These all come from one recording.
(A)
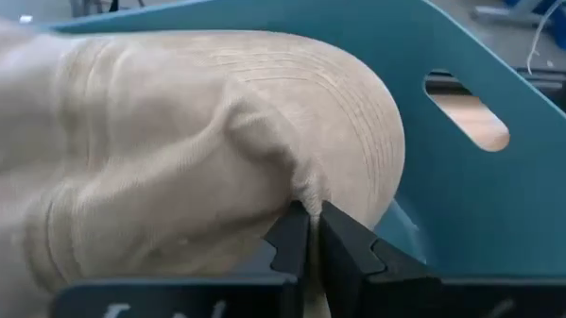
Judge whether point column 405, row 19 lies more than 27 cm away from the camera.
nope
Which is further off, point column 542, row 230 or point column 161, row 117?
Point column 542, row 230 is the farther one.
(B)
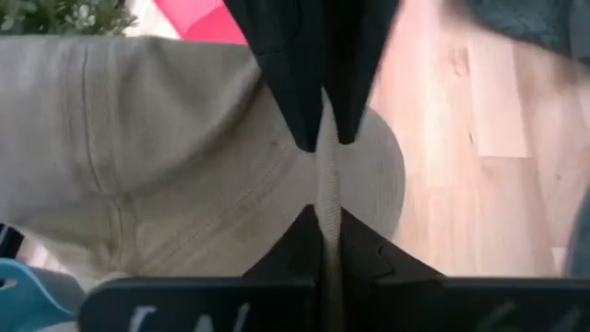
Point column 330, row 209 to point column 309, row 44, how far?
That's roughly 4.6 cm.
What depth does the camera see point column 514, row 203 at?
Approximately 25.4 cm.
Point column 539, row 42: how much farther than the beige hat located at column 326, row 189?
Something like 21.7 cm.
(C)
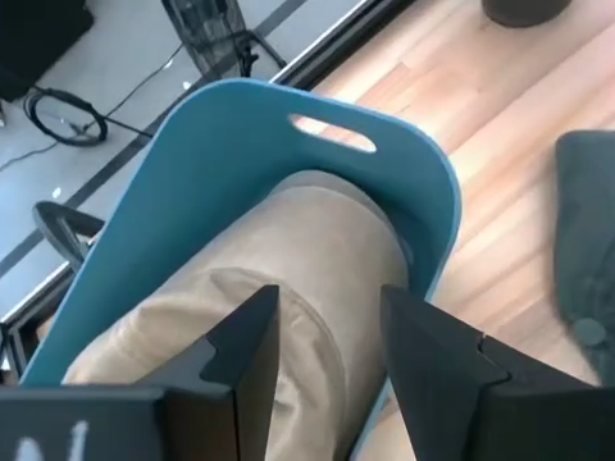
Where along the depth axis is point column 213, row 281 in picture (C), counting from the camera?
That's 21.7 cm.
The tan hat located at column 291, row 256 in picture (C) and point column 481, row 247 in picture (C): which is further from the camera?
My answer is point column 481, row 247 in picture (C).
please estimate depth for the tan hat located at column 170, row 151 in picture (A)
Looks like 10.3 cm.
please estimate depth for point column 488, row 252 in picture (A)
That's 18.1 cm.
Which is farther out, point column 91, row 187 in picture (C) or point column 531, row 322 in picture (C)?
The farther one is point column 91, row 187 in picture (C).
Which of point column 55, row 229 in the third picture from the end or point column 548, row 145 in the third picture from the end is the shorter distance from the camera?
Point column 55, row 229 in the third picture from the end.
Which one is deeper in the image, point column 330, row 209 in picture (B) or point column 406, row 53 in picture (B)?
Point column 406, row 53 in picture (B) lies farther out.
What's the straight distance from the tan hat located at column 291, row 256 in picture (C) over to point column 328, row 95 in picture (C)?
18.0 cm
